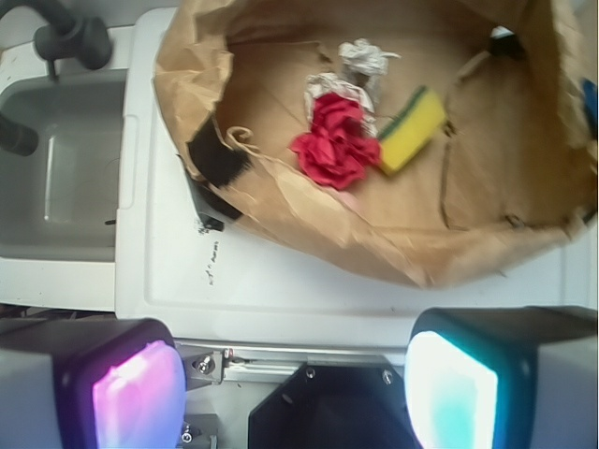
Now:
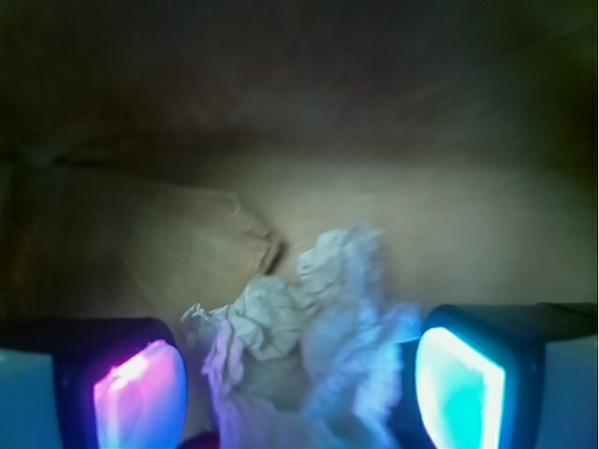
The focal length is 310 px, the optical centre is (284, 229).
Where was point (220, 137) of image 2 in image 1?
[302, 29]
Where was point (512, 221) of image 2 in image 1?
[418, 56]
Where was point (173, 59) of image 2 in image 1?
out of view
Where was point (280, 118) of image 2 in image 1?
[328, 19]
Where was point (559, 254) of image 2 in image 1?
[438, 67]
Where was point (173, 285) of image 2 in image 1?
[287, 89]
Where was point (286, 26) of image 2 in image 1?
out of view
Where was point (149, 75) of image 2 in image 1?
out of view
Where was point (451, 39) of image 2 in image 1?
out of view
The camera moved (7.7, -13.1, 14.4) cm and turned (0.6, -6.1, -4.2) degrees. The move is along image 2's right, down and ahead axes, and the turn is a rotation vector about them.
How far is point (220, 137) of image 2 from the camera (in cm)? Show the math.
In image 1: (302, 29)
Lens distortion: too large to triangulate
Depth ≈ 10.7 cm
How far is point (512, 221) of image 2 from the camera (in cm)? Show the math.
In image 1: (418, 56)
Lens distortion: too large to triangulate
Depth ≈ 9.6 cm
